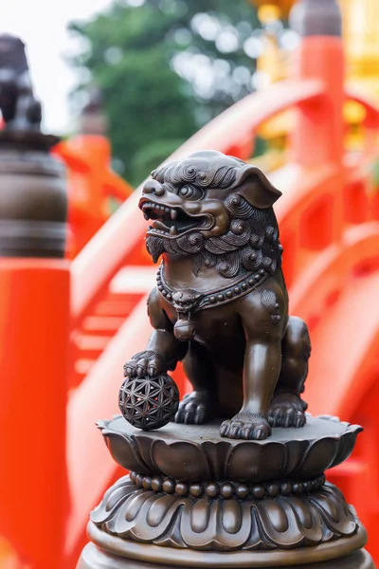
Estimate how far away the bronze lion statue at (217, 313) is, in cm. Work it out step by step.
Edge pixels: (246, 163), (222, 436)
True span ≈ 20.6 cm
Span in pixels = sqrt((246 - 222)^2 + (436 - 163)^2) = 274 px
Focal length ≈ 1840 px
Depth = focal length * true span / span in pixels = 1840 * 20.6 / 274 = 138.3 cm
